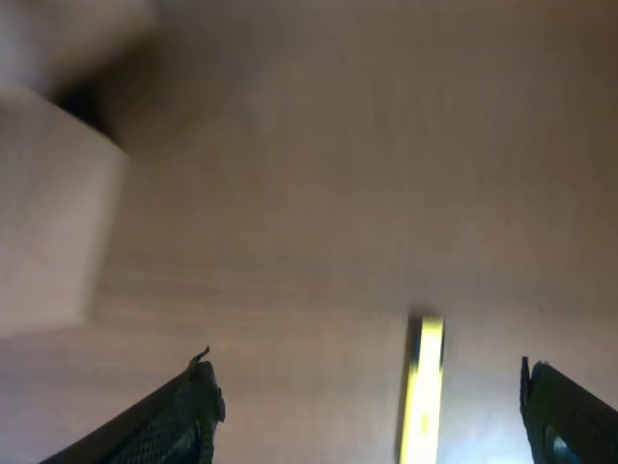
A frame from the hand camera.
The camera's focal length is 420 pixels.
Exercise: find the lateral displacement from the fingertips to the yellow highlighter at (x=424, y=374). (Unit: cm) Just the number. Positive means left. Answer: -3.6
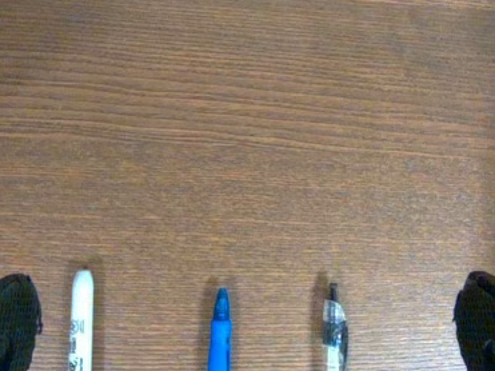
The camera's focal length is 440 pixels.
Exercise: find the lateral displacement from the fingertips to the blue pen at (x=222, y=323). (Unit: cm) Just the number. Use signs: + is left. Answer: 1.7
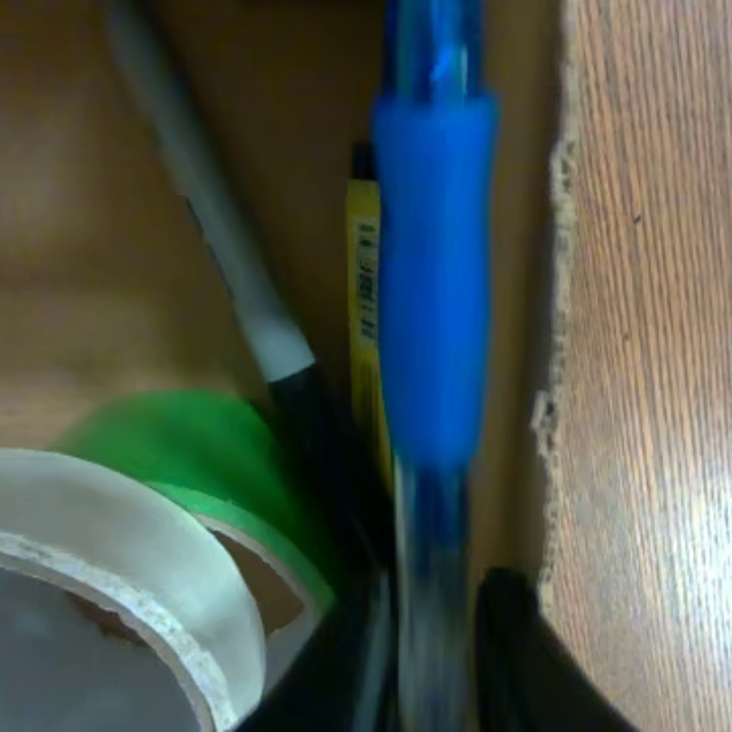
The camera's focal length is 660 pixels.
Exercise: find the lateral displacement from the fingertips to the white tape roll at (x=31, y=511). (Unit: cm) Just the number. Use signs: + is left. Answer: 6.7
